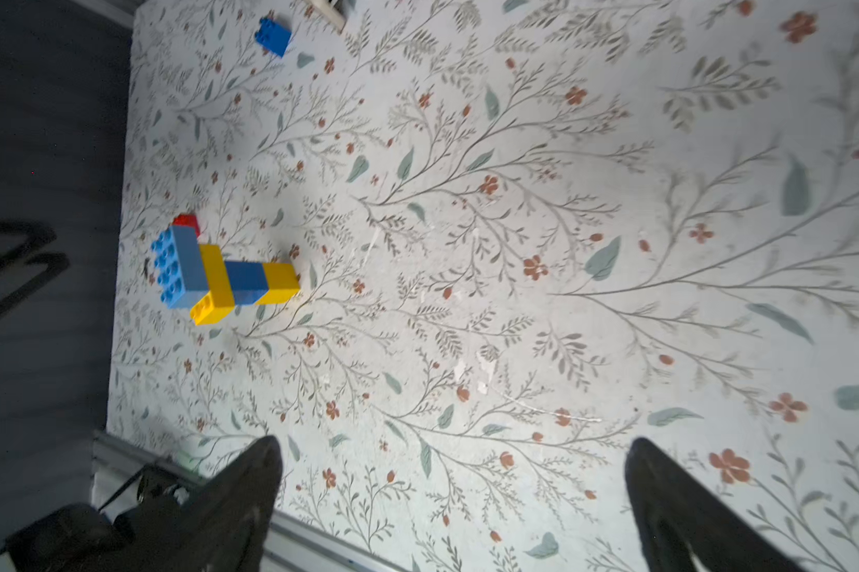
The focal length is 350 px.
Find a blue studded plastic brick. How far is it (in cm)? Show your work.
Position in the image: (182, 280)
Edge pixels: (171, 226), (187, 308)
Span in the image = sqrt((187 - 171)^2 + (308 - 226)^2) = 84 px
Real span ≈ 6.9 cm
Depth = focal length * real span / span in the image = 350 * 6.9 / 84 = 28.8 cm
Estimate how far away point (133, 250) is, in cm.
58.0
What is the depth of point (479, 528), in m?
0.282
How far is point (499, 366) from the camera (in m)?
0.282
